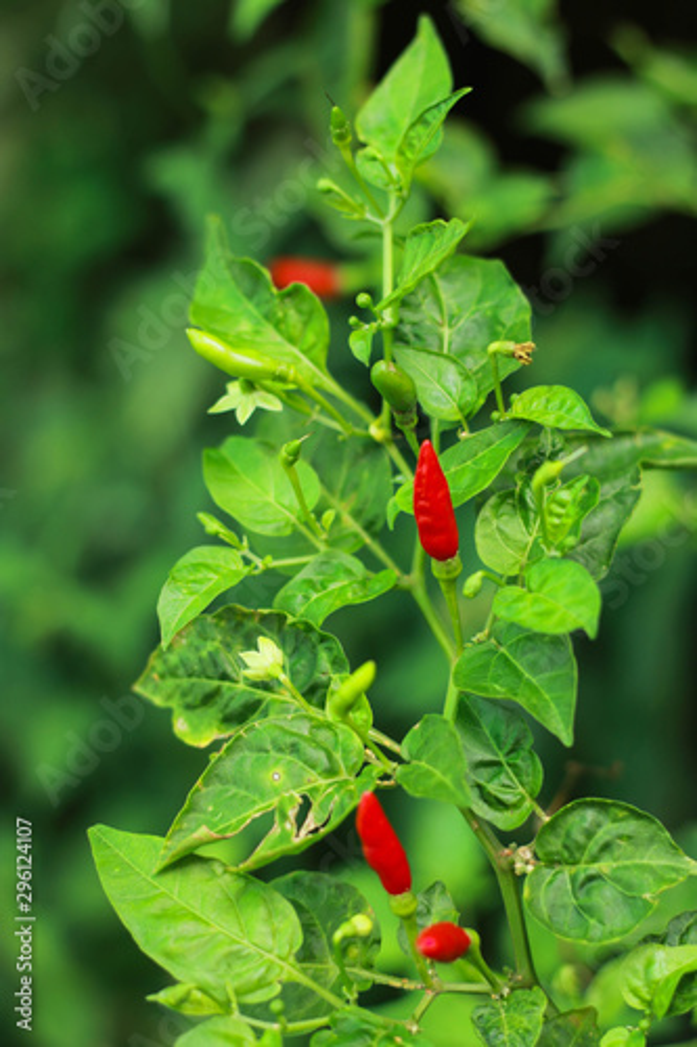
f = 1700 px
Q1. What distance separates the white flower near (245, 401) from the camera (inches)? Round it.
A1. 14 in from the camera.

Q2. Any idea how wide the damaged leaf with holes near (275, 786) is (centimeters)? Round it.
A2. Around 3 cm, I'd say.

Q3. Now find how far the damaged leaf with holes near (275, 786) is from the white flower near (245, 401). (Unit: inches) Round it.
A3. The distance is about 3 in.

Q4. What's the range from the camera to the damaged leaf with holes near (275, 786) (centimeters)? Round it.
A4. 33 cm.

